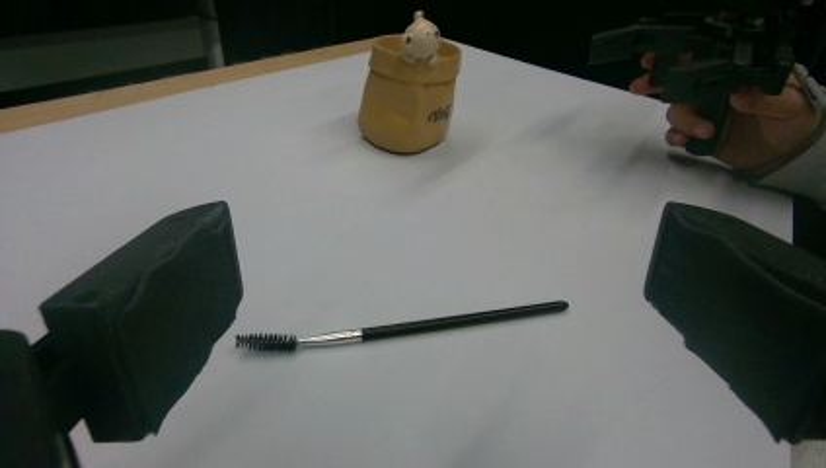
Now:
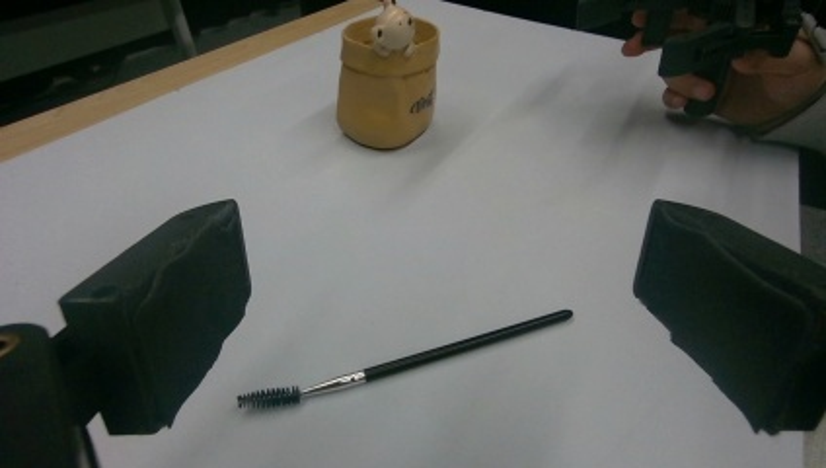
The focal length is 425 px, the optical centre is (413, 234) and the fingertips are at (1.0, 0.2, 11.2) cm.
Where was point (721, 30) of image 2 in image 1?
[720, 65]
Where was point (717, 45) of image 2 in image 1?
[717, 78]
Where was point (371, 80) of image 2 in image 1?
[395, 86]
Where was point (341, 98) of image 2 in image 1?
[365, 102]
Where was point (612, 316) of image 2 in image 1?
[609, 312]
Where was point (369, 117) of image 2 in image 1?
[388, 121]
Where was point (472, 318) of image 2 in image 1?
[470, 299]
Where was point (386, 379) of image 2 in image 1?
[382, 341]
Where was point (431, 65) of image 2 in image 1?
[451, 80]
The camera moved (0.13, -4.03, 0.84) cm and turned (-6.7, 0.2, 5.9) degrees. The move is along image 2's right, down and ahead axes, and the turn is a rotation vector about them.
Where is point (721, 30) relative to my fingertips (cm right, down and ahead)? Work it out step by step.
Match in image 1: (720, 65)
Lens distortion: small
With the camera's turn undone = (720, 65) rotated by (6.7, -0.2, -5.9) degrees = (714, -28)
Disparity in y = -28 − 30 = -58 px
Pixels from centre = -28 − 234 = -262 px
Depth = (focal length × move down − pixels from centre × move ahead) ÷ disparity = (425 × (-4.03) − (-262) × 0.84) ÷ (-58) = (-1712.75 − (-220.08)) ÷ (-58) = -1492.67 ÷ (-58) = 25.7 cm
Right of the camera ≈ 18.9 cm
Down from the camera ≈ -12.5 cm
Offset = (right, down, depth) − fingertips = (18.9, -12.5, 25.7) − (1.0, 0.2, 11.2) = (17.9, -12.7, 14.5) cm
Is that point where the fingertips would close? no
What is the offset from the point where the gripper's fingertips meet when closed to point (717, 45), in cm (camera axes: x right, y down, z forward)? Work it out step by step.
Match in image 1: (717, 78)
Lens distortion: small
With the camera's turn undone = (717, 78) rotated by (6.7, -0.2, -5.9) degrees = (711, -14)
Disparity in y = -14 − 45 = -59 px
Pixels from centre = -14 − 234 = -248 px
Depth = (focal length × move down − pixels from centre × move ahead) ÷ disparity = (425 × (-4.03) − (-248) × 0.84) ÷ (-59) = (-1712.75 − (-208.32)) ÷ (-59) = -1504.43 ÷ (-59) = 25.5 cm
Right of the camera ≈ 18.6 cm
Down from the camera ≈ -11.4 cm
Offset = (right, down, depth) − fingertips = (18.6, -11.4, 25.5) − (1.0, 0.2, 11.2) = (17.6, -11.6, 14.3) cm
Is that point where the fingertips would close? no
